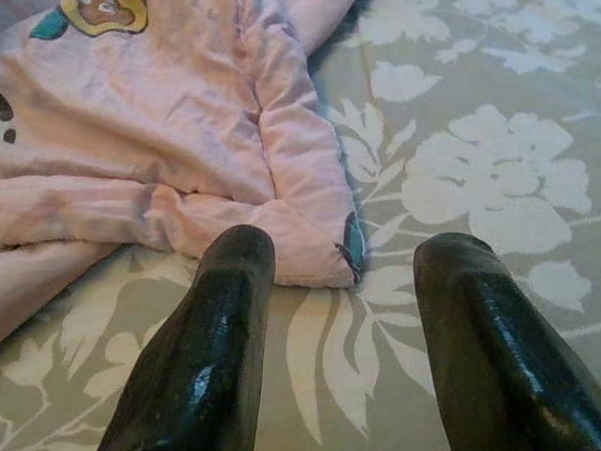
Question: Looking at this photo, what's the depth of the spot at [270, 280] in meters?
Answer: Around 0.096 metres.

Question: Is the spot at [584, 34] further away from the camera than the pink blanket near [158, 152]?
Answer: Yes.

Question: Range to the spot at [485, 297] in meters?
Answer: Around 0.067 metres.

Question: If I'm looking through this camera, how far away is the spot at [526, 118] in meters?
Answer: Around 0.288 metres.

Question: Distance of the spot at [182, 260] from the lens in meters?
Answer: Around 0.267 metres.

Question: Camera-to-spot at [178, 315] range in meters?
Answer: Around 0.068 metres.

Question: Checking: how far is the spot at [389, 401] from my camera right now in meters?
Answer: Around 0.208 metres.

